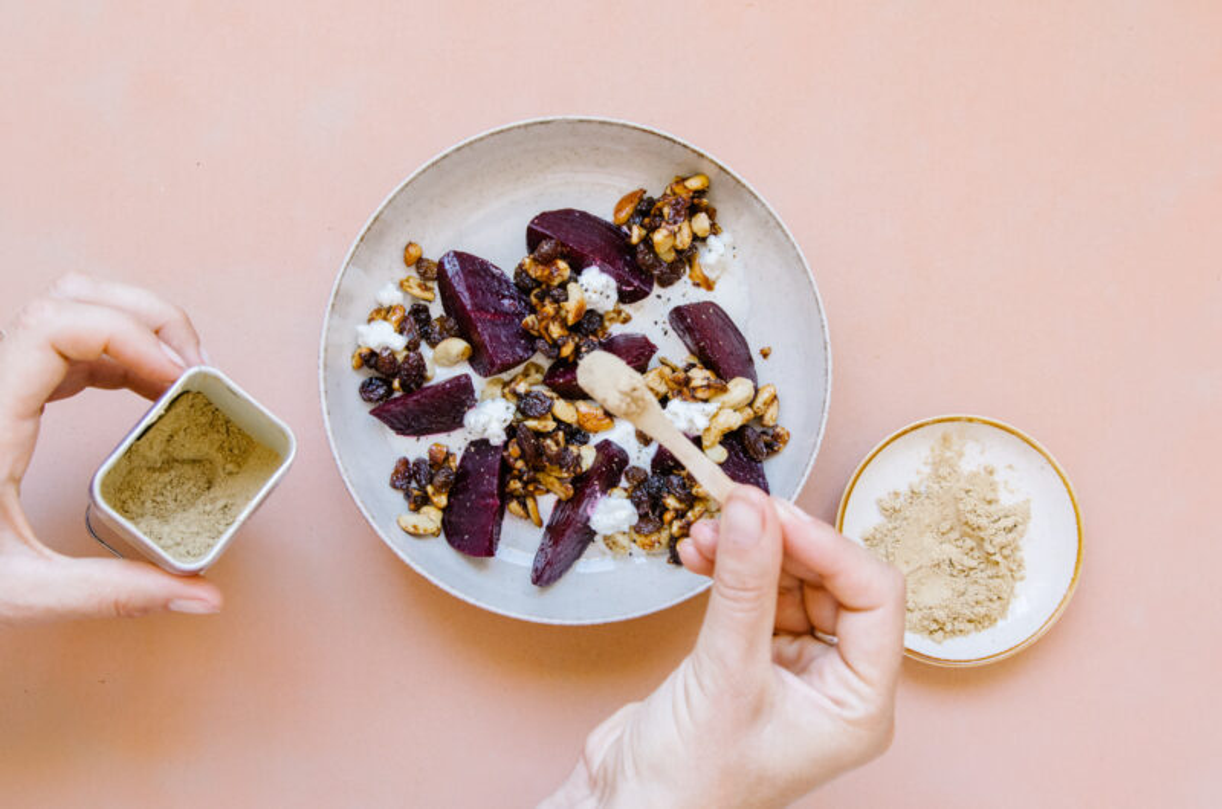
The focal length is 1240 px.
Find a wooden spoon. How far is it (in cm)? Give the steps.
Pixel: (646, 415)
Endpoints: (584, 357), (729, 495)
Span in the image = √((729 − 584)² + (495 − 357)²) = 200 px
Physical span ≈ 7.6 cm
Depth = focal length × physical span / span in the image = 1240 × 7.6 / 200 = 47.1 cm
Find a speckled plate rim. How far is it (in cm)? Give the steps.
Pixel: (433, 165)
Endpoints: (359, 504), (758, 193)
Span in the image = √((758 − 359)² + (504 − 193)²) = 506 px
Physical span ≈ 21.1 cm
Depth = focal length × physical span / span in the image = 1240 × 21.1 / 506 = 51.7 cm
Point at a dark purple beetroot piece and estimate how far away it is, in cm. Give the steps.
Pixel: (576, 515)
Endpoints: (538, 585), (616, 444)
Span in the image = √((616 − 538)² + (585 − 444)²) = 161 px
Physical span ≈ 6.9 cm
Depth = focal length × physical span / span in the image = 1240 × 6.9 / 161 = 53.1 cm
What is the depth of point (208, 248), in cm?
56.9
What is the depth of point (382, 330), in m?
0.532
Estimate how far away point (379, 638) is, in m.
0.566
